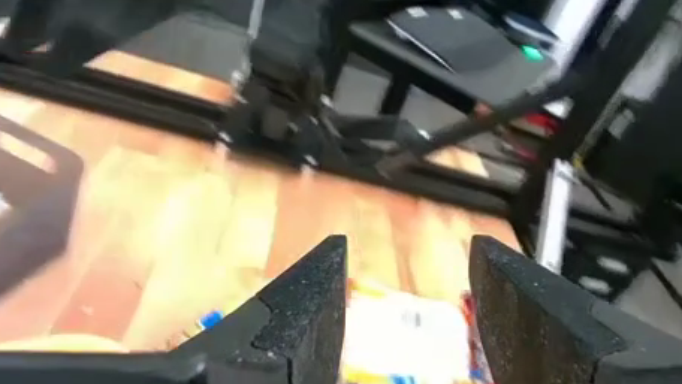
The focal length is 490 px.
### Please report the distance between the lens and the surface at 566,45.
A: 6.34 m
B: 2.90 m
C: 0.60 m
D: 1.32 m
B

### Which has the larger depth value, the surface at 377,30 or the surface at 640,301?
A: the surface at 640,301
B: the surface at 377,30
A

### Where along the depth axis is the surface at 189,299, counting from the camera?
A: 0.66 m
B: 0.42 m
B

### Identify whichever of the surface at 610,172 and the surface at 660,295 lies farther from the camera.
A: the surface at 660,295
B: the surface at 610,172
B

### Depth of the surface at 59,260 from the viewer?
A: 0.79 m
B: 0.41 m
B

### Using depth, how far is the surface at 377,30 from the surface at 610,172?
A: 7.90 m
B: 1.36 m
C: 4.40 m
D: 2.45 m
D

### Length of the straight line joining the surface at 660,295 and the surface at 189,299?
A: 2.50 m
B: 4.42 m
A

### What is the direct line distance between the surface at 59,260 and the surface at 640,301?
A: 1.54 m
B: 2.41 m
B

